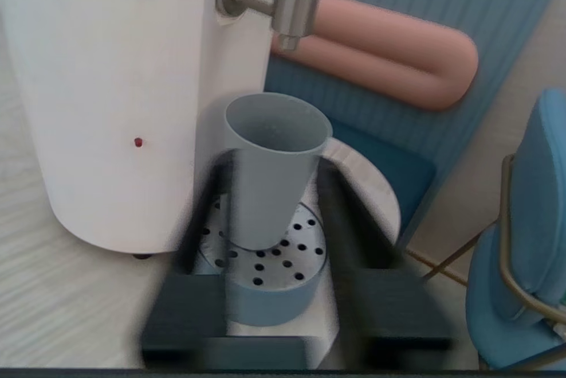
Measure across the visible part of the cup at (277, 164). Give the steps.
True size ≈ 12.0 cm
Endpoints: (277, 93), (277, 243)
Size in pixels = 243 - 93 = 150 px
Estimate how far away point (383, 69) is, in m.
1.058
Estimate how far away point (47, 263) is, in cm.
34.5
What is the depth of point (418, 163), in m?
1.137
